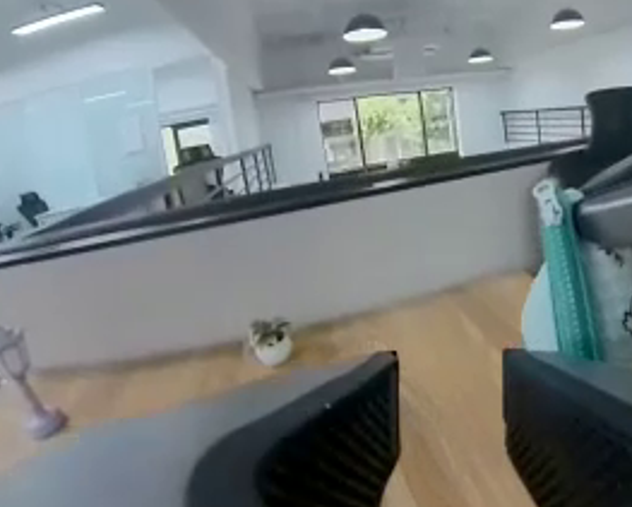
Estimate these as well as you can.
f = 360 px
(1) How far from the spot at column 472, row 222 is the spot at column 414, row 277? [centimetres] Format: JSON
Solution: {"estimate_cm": 18.2}
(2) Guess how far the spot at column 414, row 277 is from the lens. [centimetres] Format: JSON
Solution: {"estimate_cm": 79.4}
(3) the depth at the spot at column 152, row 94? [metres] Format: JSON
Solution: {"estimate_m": 4.720}
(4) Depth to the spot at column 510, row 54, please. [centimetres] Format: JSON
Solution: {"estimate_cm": 516.6}
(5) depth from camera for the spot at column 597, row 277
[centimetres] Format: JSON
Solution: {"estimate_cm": 15.1}
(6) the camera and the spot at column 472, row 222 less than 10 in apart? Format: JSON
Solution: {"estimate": false}
